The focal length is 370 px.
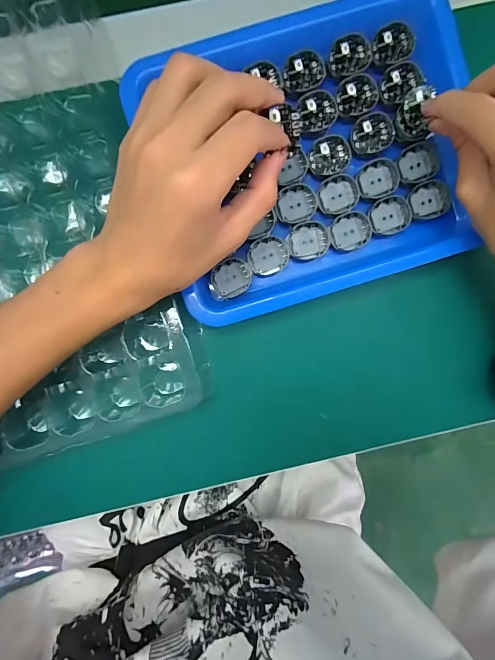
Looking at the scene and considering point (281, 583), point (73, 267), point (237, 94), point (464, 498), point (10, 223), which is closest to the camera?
point (237, 94)

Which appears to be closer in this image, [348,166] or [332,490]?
[348,166]

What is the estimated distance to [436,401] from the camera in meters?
0.282

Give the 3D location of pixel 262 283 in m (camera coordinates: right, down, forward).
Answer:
(0.011, -0.033, 0.259)

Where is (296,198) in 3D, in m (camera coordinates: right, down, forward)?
(0.034, -0.091, 0.254)

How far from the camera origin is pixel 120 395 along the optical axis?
10.46 inches

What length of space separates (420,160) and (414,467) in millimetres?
972

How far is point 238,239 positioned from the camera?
0.204 m

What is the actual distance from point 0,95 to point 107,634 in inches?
15.43

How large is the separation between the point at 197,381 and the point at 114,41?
0.247m

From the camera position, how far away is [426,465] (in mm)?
996

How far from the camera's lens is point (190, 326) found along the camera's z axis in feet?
0.860

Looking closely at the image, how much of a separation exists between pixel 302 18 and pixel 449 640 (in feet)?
1.258

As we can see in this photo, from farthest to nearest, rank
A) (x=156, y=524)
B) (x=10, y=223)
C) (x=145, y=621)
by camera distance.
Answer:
(x=156, y=524), (x=145, y=621), (x=10, y=223)

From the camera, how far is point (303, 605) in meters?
0.216

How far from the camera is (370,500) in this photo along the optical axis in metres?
1.083

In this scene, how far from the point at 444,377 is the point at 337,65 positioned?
0.235 metres

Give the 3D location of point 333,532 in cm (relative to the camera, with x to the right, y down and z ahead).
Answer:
(6.4, 15.1, 27.5)

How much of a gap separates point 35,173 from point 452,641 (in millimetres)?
389

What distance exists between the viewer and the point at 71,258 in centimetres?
20.2

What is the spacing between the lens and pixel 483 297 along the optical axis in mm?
271

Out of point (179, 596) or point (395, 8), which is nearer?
point (395, 8)

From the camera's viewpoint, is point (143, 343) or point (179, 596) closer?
point (143, 343)
